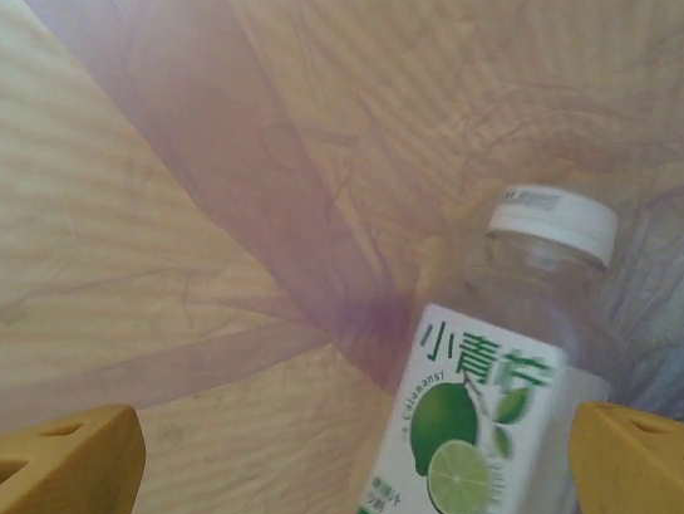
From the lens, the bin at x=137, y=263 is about 10.4 cm away.
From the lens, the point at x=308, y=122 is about 11.3 cm away.
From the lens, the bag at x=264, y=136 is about 10.9 cm away.
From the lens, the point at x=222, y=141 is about 10.3 cm away.
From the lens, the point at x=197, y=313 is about 12.2 cm away.
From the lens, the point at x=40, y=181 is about 8.5 cm away.
